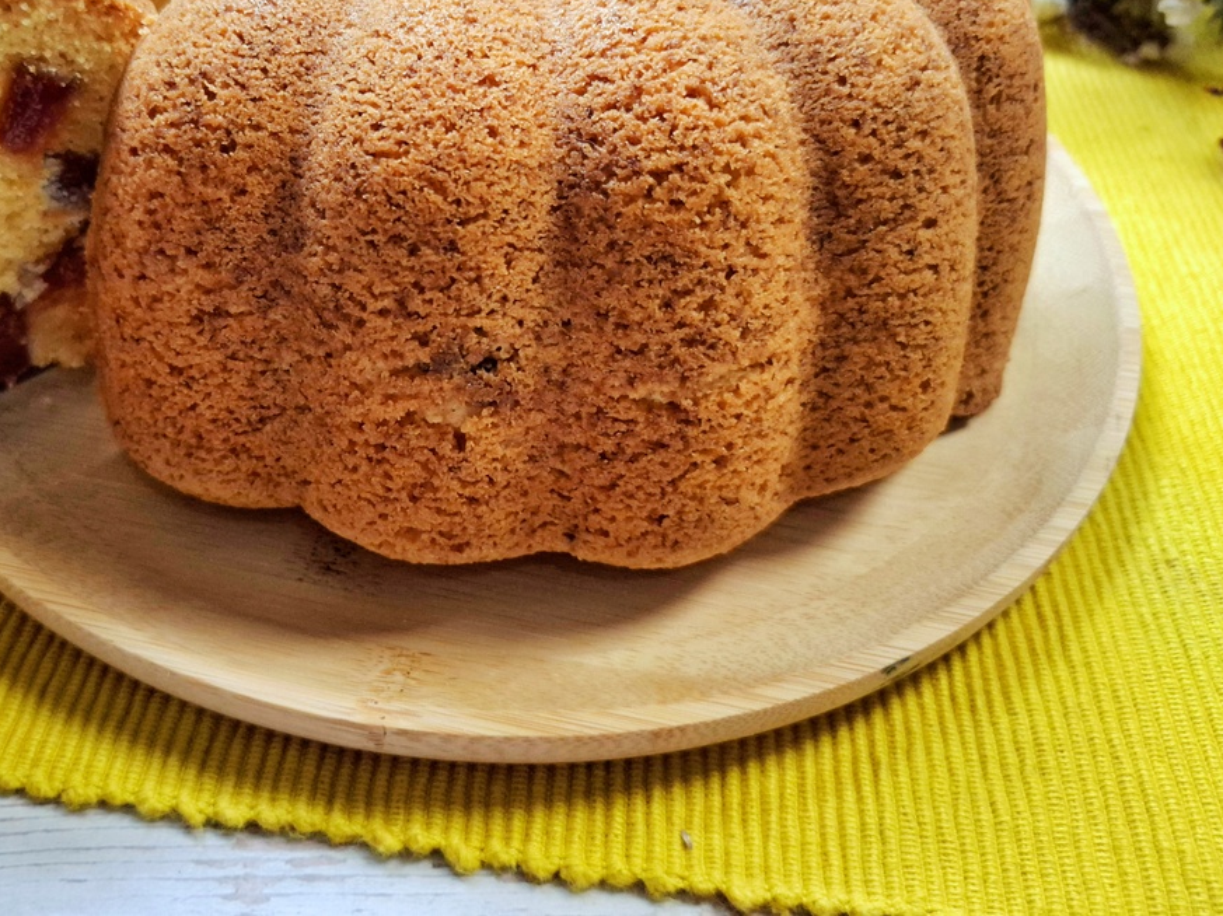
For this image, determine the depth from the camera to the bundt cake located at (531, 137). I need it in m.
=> ~0.321 m
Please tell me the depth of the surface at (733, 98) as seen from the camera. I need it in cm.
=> ~32.4 cm
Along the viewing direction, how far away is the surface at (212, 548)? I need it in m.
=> ~0.353 m
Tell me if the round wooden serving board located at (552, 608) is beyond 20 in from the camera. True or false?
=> False
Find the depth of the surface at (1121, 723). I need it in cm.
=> ~33.0 cm
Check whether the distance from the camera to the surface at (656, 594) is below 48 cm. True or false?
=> True
